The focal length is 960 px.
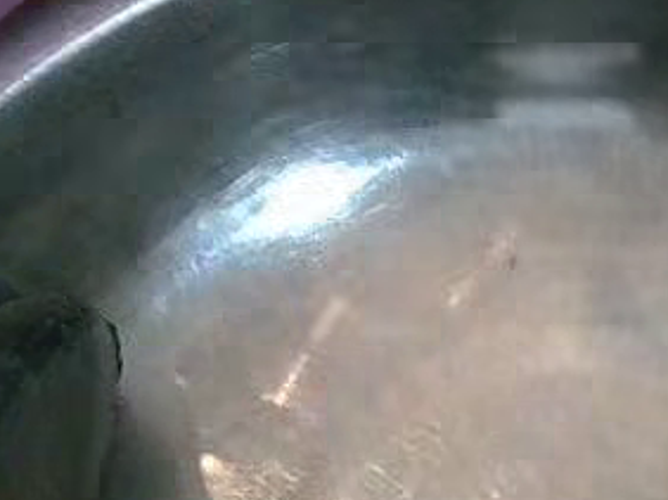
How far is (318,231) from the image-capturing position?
0.12 meters

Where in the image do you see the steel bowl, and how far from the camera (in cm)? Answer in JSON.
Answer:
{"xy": [508, 283], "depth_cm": 11.2}

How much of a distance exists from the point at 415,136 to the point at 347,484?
1.75 inches

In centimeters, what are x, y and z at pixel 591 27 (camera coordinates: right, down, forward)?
(3.1, -2.7, 11.5)

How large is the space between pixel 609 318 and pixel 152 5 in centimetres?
6.1

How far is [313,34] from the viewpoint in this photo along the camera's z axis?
11.1 centimetres

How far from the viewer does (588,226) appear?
11.5cm

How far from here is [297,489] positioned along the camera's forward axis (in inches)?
3.96

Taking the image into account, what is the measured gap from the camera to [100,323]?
99 mm

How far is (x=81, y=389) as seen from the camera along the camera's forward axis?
9.0 cm

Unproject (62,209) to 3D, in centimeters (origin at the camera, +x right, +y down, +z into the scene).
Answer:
(-3.0, -0.4, 10.6)

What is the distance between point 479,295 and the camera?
11.1 cm

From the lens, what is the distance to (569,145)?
120mm

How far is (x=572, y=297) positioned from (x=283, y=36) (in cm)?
4.5

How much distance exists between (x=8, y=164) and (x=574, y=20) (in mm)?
66
